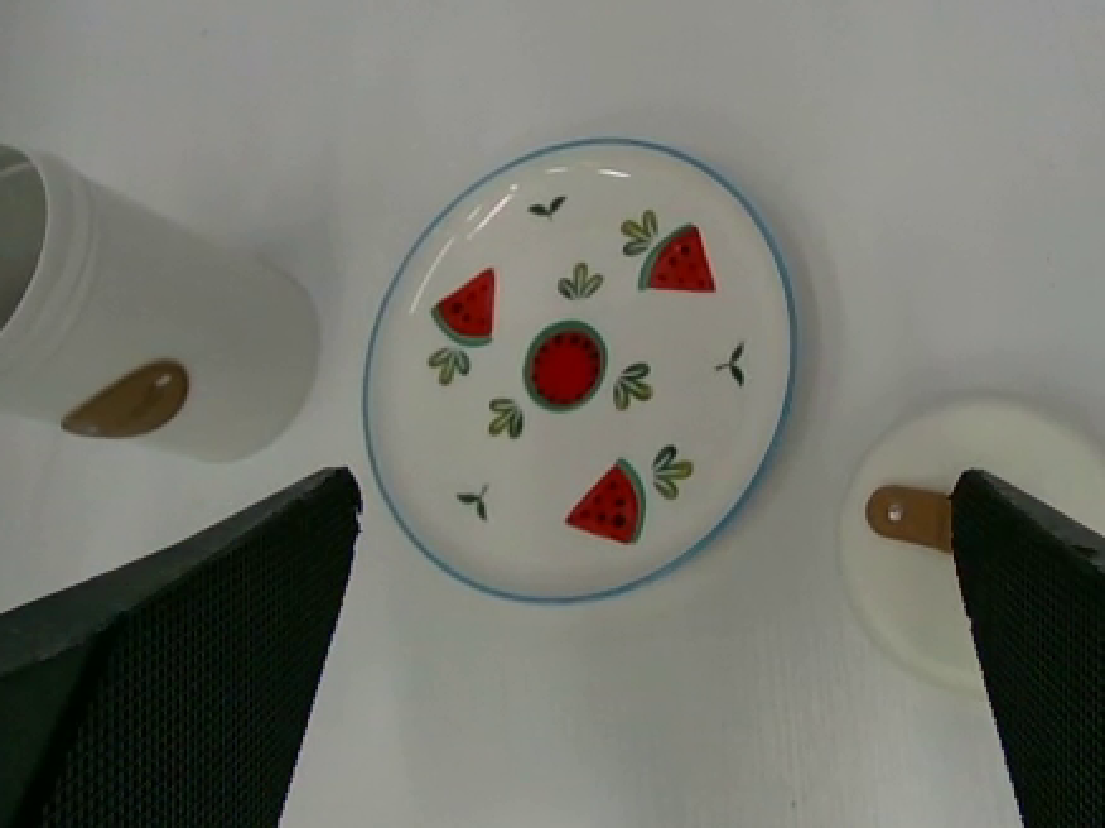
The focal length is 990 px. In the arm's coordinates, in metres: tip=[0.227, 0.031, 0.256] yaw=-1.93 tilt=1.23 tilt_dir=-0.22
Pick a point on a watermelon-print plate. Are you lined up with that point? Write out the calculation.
Watermelon-print plate: pixel (578, 382)
Spot straight below the gripper: (881, 598)
Offset right in the image: about -0.127 m
Offset up in the image: about 0.097 m
Image right, in the arm's axes = (cos(yaw), sin(yaw)) = (cos(-1.93), sin(-1.93)) = (-0.352, -0.936)
Image up, in the arm's axes = (-sin(yaw), cos(yaw)) = (0.936, -0.352)
Move = offset right * image right + offset up * image up = -0.127 * (-0.352, -0.936) + 0.097 * (0.936, -0.352) = (0.135, 0.085) m
New position = tip + move = (0.227, 0.031) + (0.135, 0.085) = (0.362, 0.116) m
Length of the move = sqrt(0.135^2 + 0.085^2) = 0.160 m
Lined up (within 0.02 m)? 0.160 >= 0.02, so no
